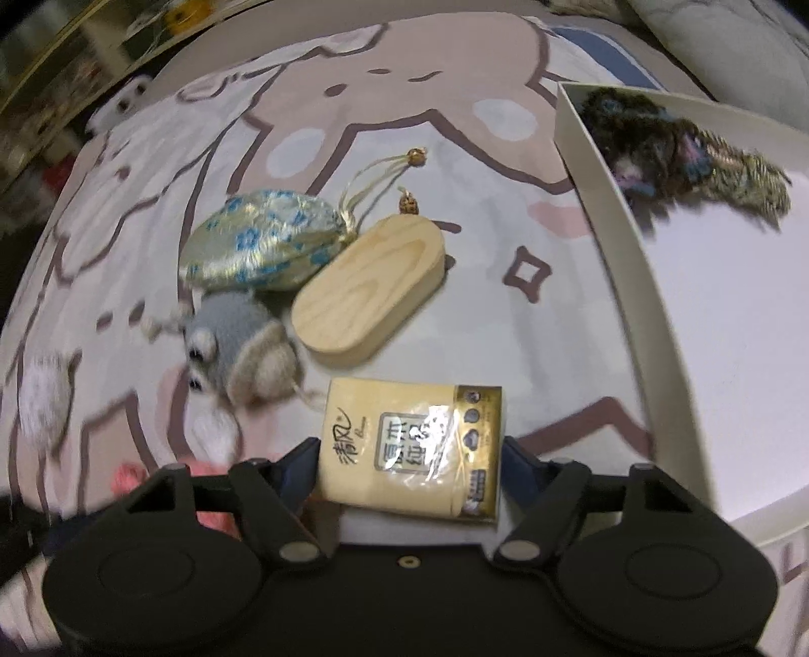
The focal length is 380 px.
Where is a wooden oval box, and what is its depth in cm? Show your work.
Location: (369, 293)
Edge pixels: (341, 253), (404, 323)
Apparent size = sqrt((404 - 341)^2 + (323 - 253)^2) = 94 px
True size: about 4.9 cm
Depth = focal length * true size / apparent size = 380 * 4.9 / 94 = 19.8 cm
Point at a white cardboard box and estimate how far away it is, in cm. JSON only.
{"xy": [627, 263], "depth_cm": 15.2}
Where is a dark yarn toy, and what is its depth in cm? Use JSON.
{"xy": [673, 146], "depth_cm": 16.0}
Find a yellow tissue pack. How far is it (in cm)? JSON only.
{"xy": [413, 453], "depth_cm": 12.7}
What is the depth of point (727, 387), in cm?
14.5
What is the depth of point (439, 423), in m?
0.130
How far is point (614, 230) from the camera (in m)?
0.160
